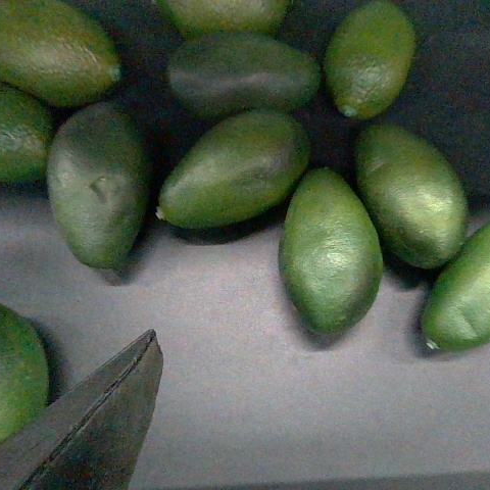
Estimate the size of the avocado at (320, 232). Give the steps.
Physical size ~ 8.4 cm
Endpoints: (302, 180), (353, 324)
Apparent size = sqrt((353 - 302)**2 + (324 - 180)**2) = 153 px
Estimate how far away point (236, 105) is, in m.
0.241
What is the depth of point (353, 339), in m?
0.235
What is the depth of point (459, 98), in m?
0.277
